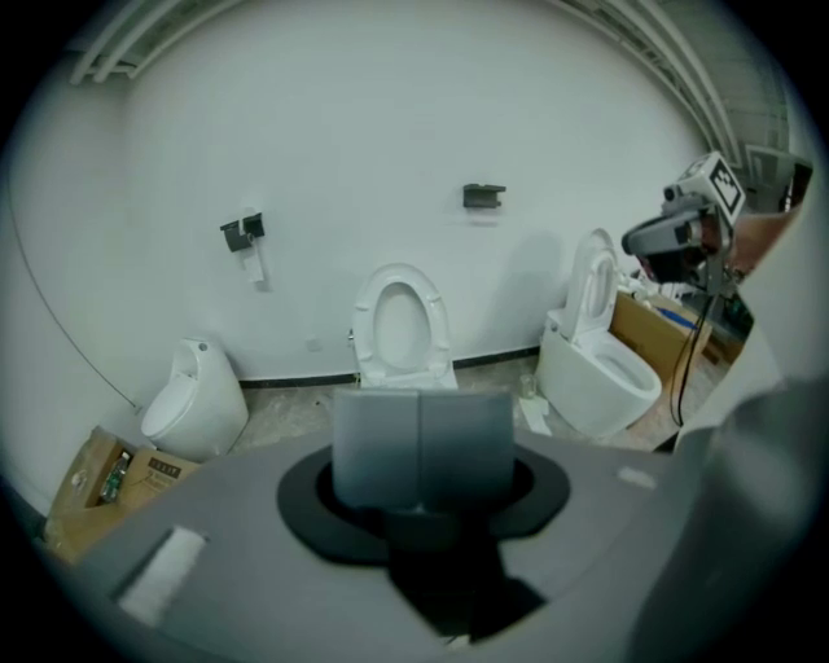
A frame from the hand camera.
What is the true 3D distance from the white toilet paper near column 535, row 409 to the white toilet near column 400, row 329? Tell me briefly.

Around 35.5 inches, point to point.

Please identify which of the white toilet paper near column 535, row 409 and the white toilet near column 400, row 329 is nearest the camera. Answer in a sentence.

Pretty sure it's the white toilet.

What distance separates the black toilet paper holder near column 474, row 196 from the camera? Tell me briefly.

Approximately 29.1 inches.

